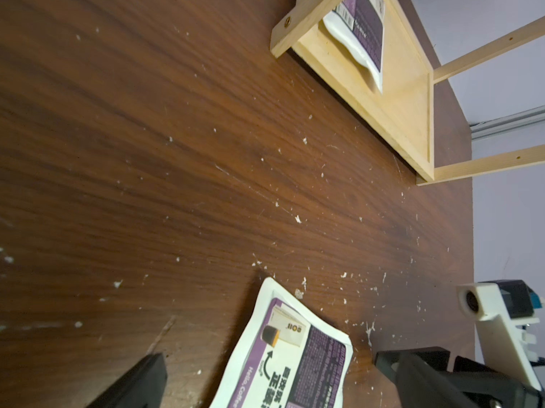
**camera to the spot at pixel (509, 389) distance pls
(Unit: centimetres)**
16.5 centimetres

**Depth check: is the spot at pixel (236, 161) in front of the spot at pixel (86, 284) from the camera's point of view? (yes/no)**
no

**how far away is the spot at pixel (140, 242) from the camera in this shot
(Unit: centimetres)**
12.4 centimetres

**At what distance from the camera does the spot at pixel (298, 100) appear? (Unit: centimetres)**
21.7 centimetres

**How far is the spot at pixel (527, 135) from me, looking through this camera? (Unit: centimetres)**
63.0 centimetres

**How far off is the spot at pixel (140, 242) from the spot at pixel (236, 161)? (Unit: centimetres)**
7.6 centimetres

